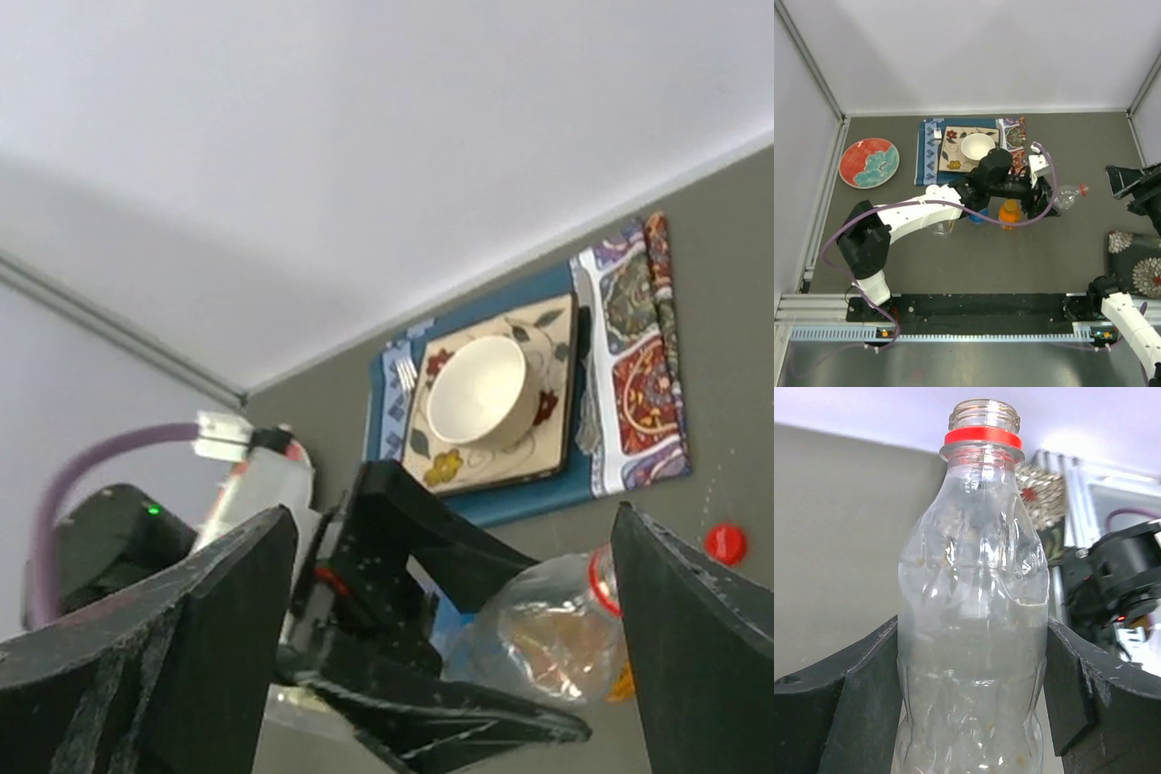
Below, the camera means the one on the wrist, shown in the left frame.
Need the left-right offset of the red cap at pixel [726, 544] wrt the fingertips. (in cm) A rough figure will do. right 19
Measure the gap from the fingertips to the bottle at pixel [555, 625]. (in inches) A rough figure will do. 6
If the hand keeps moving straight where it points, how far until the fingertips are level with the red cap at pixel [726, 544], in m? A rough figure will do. 0.20
